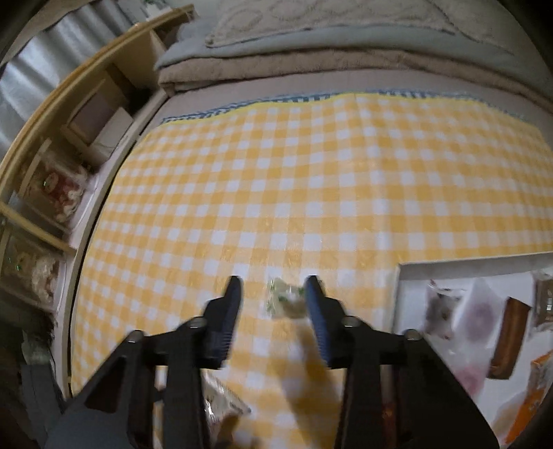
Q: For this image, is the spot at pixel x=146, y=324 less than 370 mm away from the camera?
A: yep
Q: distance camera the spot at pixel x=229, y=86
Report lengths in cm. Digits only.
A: 46.7
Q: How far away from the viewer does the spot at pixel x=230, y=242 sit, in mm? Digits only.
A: 252
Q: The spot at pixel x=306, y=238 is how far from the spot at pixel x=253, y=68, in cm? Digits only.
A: 47.0
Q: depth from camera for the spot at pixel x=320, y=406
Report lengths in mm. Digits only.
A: 146
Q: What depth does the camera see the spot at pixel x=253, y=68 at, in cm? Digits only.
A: 43.3
